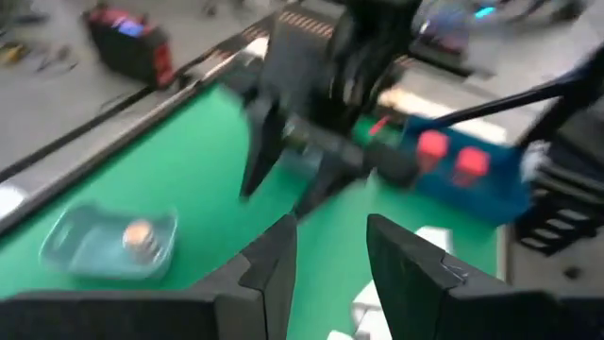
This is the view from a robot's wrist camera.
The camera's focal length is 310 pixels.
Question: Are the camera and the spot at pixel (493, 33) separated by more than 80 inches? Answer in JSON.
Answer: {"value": false}

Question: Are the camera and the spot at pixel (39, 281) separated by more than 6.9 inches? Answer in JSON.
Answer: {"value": true}

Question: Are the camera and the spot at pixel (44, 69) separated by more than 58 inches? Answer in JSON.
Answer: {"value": true}

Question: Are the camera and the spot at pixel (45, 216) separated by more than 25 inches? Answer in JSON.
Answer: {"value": false}

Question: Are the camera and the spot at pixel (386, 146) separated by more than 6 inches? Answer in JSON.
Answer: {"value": true}

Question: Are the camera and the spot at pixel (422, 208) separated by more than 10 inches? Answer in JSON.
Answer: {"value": true}

